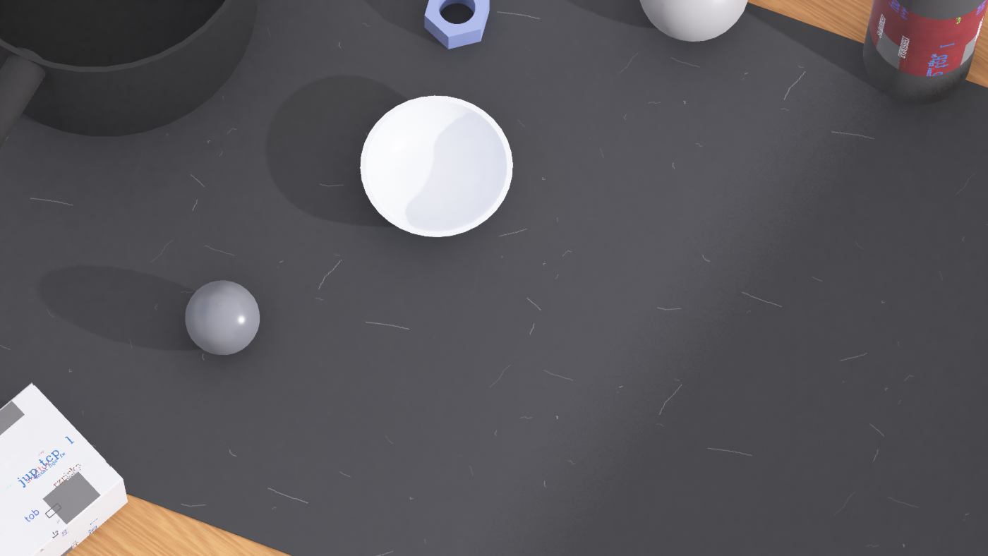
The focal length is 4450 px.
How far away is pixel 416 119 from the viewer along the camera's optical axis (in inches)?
95.44

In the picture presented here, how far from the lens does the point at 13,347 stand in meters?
2.390

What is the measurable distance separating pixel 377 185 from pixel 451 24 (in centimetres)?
10.2

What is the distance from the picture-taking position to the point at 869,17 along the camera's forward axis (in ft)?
7.950

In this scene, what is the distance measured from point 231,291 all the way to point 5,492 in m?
0.162

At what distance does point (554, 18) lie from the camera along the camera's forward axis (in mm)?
2462

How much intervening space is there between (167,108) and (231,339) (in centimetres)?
14.1

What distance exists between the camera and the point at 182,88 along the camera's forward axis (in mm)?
2401

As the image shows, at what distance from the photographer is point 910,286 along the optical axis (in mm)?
2408

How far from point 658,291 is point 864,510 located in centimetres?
16.4

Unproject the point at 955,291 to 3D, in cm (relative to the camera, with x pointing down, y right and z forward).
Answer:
(0.7, 25.0, 240.7)

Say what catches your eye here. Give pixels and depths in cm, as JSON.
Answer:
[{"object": "ball", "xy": [222, 317], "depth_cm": 235.6}]

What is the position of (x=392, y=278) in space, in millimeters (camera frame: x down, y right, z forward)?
(0, -55, 2406)

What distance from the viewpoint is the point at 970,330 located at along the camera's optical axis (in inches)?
94.47

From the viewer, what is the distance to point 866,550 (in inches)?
92.72
